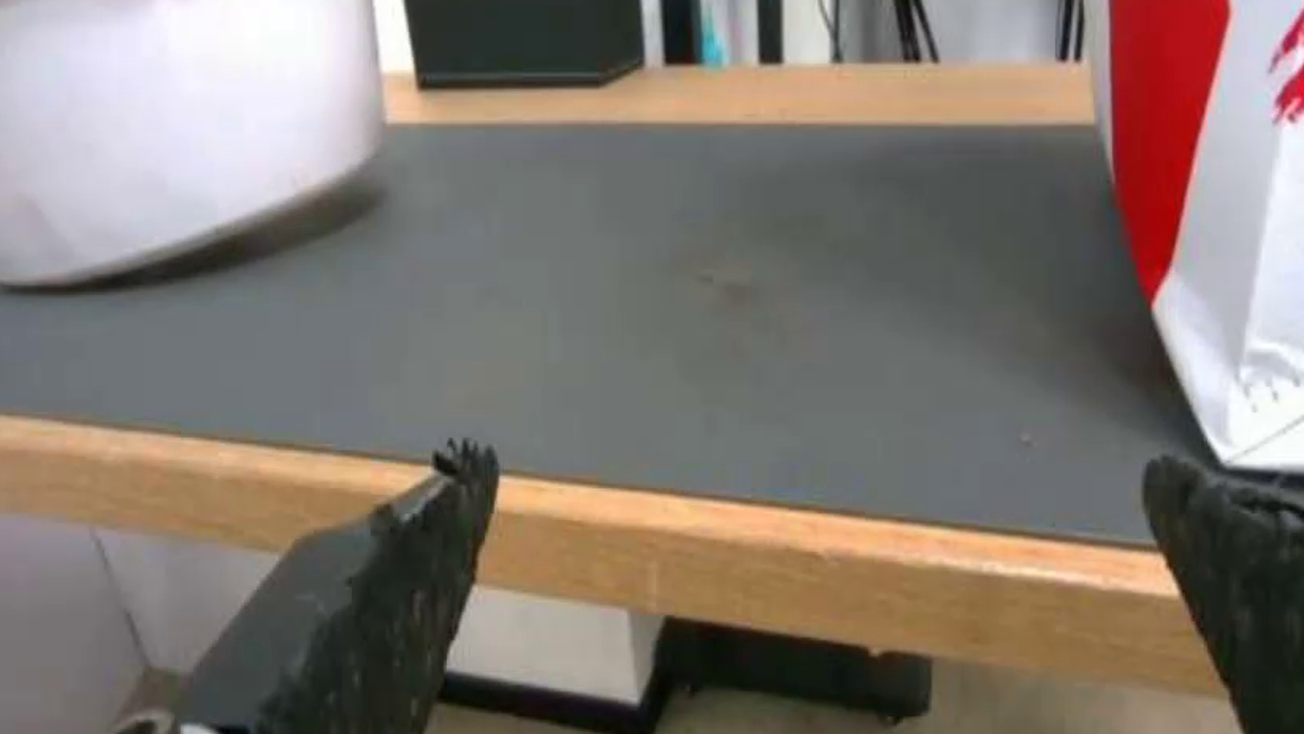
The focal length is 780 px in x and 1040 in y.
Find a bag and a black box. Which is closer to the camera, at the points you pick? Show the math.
Bag: at (1303, 61), depth: about 17.9 cm
Black box: at (542, 13), depth: about 72.3 cm
Compare the depths: 17.9 < 72.3
Answer: bag
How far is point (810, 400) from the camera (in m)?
0.260
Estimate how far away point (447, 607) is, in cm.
10.9
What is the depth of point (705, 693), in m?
1.283
